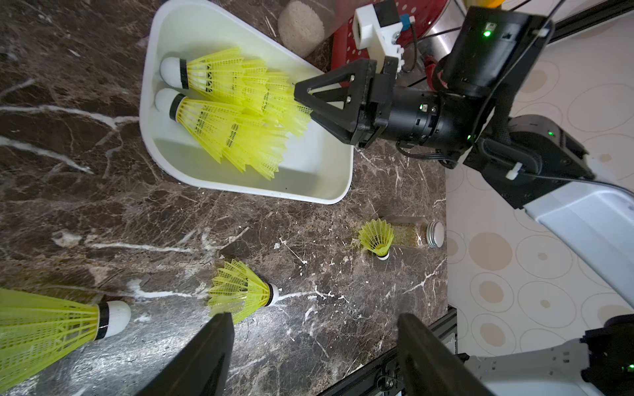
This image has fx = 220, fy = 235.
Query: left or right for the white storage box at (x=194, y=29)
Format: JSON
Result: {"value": "left"}
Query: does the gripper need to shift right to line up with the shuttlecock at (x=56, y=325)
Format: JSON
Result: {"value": false}
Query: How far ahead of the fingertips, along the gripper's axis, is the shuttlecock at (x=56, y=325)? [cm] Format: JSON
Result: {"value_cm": 3.8}
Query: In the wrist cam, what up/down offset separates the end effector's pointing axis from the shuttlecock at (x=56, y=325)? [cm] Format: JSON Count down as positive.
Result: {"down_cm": 5.6}
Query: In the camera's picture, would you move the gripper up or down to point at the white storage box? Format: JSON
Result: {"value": "up"}
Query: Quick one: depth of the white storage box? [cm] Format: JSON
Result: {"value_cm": 21.5}
